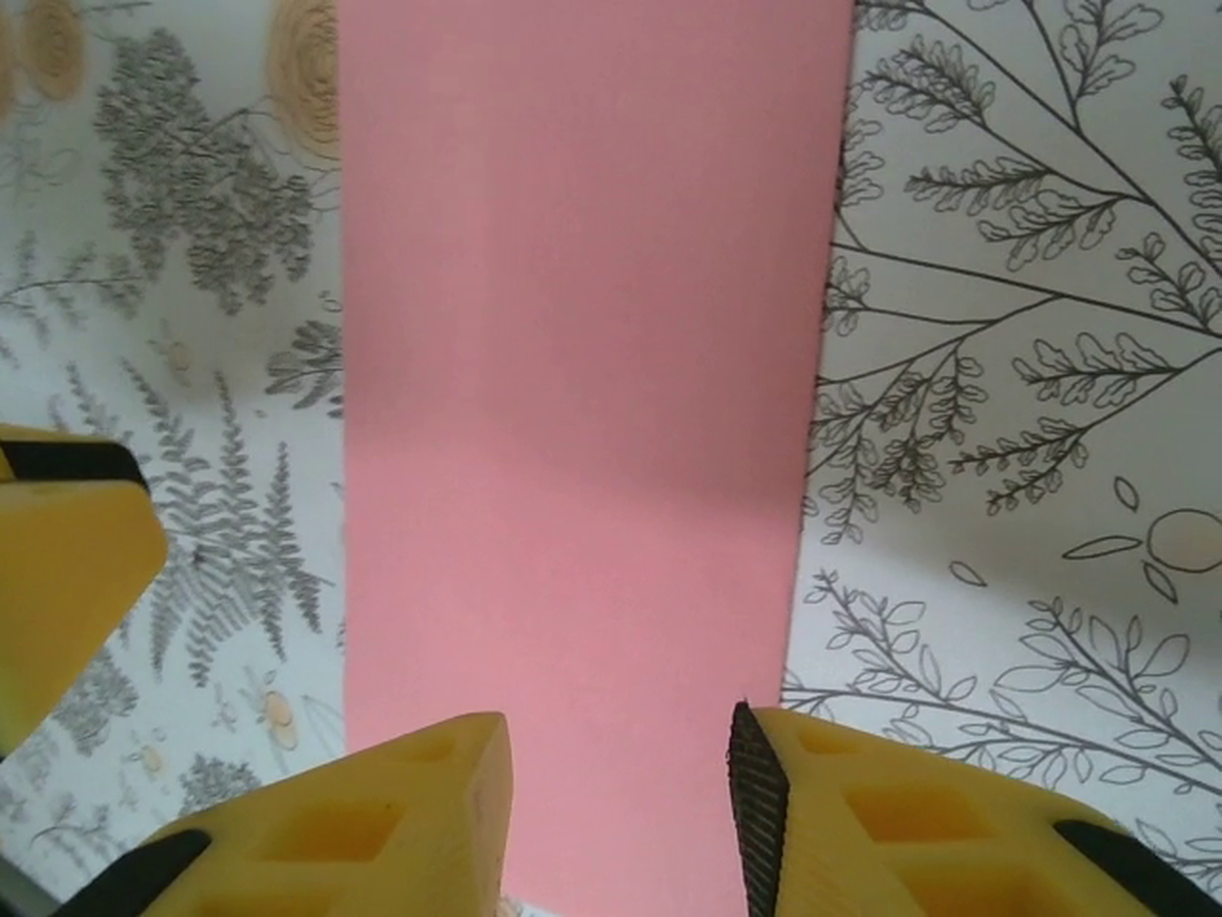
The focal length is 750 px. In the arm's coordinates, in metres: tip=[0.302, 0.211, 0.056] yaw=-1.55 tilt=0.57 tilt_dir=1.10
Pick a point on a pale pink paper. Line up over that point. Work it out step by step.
Pale pink paper: at (587, 186)
Where the gripper would land: (748, 617)
Error right in the picture ≈ -0.030 m
Error up in the picture ≈ 0.076 m
Picture right, in the arm's axes = (cos(yaw), sin(yaw)) = (cos(-1.55), sin(-1.55)) = (0.021, -1.000)
Picture up, in the arm's axes = (-sin(yaw), cos(yaw)) = (1.000, 0.021)
Move = error right × picture right + error up × picture up = -0.030 × (0.021, -1.000) + 0.076 × (1.000, 0.021) = (0.075, 0.032) m
Target = tip + move = (0.302, 0.211) + (0.075, 0.032) = (0.377, 0.243) m
Distance to move = √(0.075² + 0.032²) = 0.082 m
Lined up before moving (within 0.02 m)? 0.082 ≥ 0.02, so no
